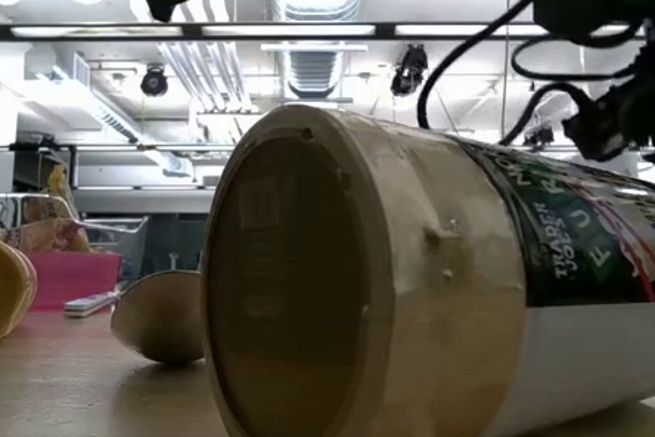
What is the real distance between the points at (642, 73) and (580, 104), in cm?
3.9
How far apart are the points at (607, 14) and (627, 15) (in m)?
0.02
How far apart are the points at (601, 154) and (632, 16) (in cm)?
9.9
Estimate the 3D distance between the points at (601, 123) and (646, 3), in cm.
7.3
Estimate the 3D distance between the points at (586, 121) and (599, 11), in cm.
7.2
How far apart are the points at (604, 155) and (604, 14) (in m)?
0.11
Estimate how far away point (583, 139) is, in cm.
34.1
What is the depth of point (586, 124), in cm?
32.3
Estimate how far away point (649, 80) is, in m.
0.31
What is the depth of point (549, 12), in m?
0.30
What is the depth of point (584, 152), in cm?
34.2
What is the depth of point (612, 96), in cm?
31.8
